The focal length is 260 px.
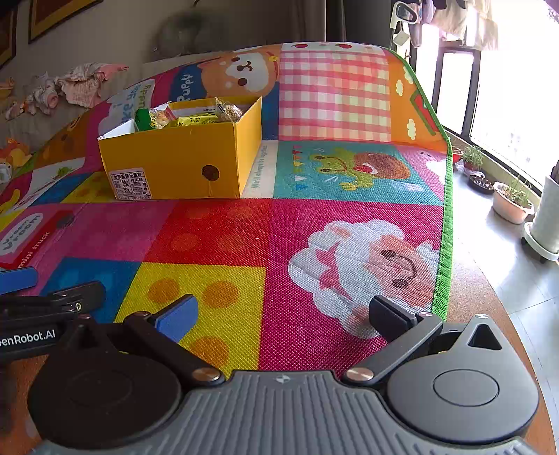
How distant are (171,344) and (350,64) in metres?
0.477

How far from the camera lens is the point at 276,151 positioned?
35.9cm

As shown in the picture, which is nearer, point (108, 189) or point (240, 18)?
point (108, 189)

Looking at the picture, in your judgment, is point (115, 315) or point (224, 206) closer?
point (115, 315)

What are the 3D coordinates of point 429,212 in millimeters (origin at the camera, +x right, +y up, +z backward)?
(154, 24, -242)

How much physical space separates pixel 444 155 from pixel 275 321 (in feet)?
1.397

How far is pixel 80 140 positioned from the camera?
1.311 feet

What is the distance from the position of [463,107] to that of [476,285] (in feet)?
9.451

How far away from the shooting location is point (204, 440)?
35 millimetres

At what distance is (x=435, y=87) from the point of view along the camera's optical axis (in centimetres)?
236.1

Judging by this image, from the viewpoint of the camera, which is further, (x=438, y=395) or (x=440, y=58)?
(x=440, y=58)

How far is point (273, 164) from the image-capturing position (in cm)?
32.5

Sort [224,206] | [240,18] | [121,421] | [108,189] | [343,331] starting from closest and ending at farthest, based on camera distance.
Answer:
1. [121,421]
2. [343,331]
3. [224,206]
4. [108,189]
5. [240,18]

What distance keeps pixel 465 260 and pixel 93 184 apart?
1.529 ft

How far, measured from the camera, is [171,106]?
35.6 cm

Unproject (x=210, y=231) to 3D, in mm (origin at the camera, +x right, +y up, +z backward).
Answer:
(-62, 4, -216)

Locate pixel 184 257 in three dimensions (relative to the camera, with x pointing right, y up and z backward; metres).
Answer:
(-0.077, -0.017, -0.192)

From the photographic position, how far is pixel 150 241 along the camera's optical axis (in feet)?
0.675

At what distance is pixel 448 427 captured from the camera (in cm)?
3.3

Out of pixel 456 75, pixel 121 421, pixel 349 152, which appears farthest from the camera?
pixel 456 75

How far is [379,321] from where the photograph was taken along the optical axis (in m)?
0.120

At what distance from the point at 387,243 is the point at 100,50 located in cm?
162.7

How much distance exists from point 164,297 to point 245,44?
127.1cm
